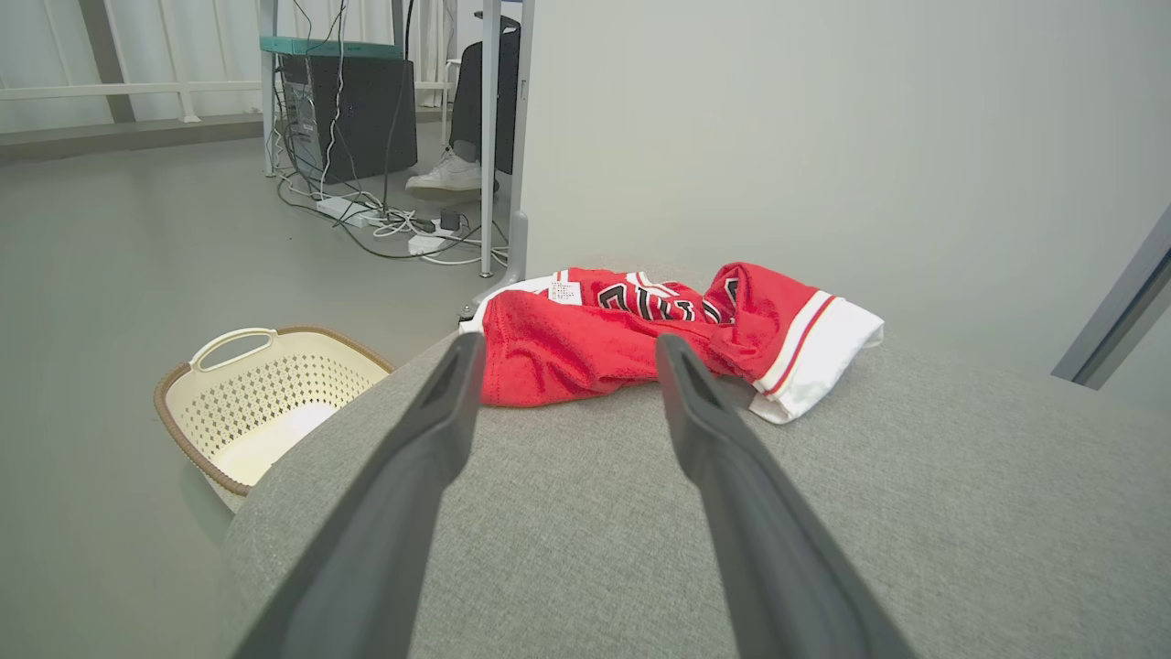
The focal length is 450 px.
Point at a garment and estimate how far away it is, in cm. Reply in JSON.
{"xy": [778, 335], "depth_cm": 29.3}
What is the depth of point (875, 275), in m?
0.706
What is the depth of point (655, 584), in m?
0.207
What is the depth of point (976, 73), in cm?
55.3
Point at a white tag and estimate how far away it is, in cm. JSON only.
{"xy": [563, 289], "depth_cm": 36.5}
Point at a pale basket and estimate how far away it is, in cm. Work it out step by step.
Location: (241, 405)
Edges: (186, 456), (327, 329)
Size in the image = √((327 - 186)² + (456 - 329)²) = 190 px
True size ≈ 26.2 cm
Depth = focal length · true size / size in the image = 450 · 26.2 / 190 = 62.1 cm
